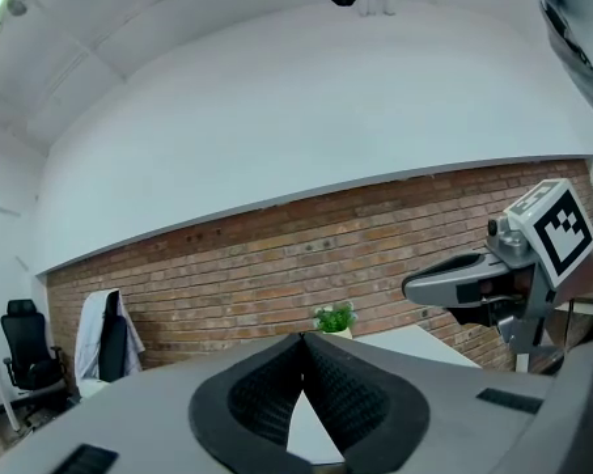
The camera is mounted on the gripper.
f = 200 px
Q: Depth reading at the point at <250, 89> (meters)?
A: 0.901 metres
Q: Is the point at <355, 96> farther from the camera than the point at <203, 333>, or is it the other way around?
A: the point at <203, 333>
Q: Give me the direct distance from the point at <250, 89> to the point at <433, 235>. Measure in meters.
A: 1.201 metres
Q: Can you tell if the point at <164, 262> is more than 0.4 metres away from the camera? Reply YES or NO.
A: YES
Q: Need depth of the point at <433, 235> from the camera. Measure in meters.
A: 0.847 metres
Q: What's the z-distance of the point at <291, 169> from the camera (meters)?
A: 0.823 metres
